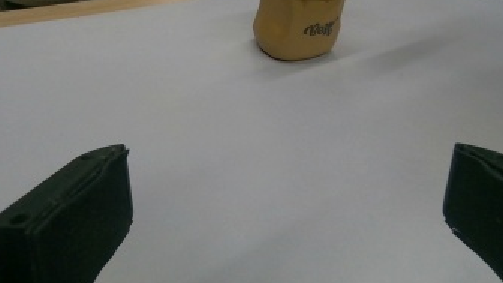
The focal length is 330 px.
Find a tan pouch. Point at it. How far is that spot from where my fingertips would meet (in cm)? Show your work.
Where the fingertips would meet: pixel (281, 157), depth ≈ 11.4 cm
Tan pouch: pixel (298, 18), depth ≈ 28.4 cm
Ahead = object depth − fingertip depth = 28.4 − 11.4 = 17.0 cm
Right of the fingertips ≈ 3.0 cm
Down from the fingertips ≈ -11.1 cm
Distance = √(ahead² + right² + down²) = √(17.0² + 3.0² + (-11.1)²) = 20.5 cm
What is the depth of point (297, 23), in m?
0.286
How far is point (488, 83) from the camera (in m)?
0.318
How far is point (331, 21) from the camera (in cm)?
29.8
